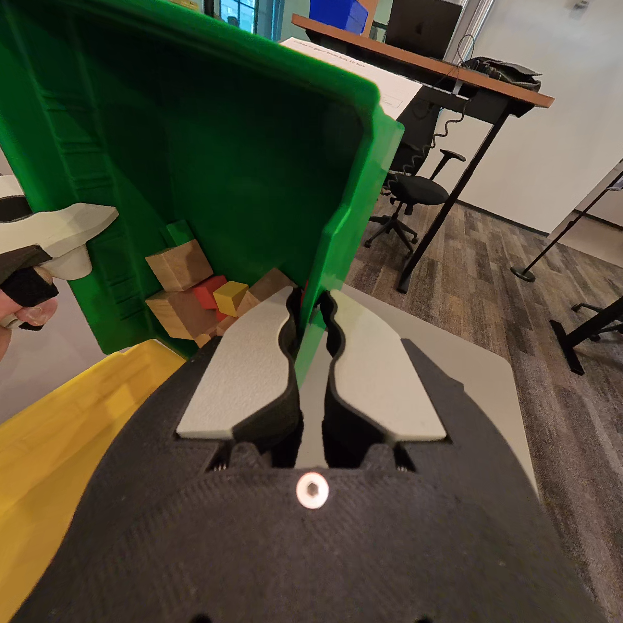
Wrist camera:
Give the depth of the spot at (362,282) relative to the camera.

194.6 cm

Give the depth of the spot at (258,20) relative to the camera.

419.9 cm

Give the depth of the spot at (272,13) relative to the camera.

411.9 cm

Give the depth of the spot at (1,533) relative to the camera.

25.6 cm

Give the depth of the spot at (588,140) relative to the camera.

309.6 cm

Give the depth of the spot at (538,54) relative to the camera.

288.3 cm

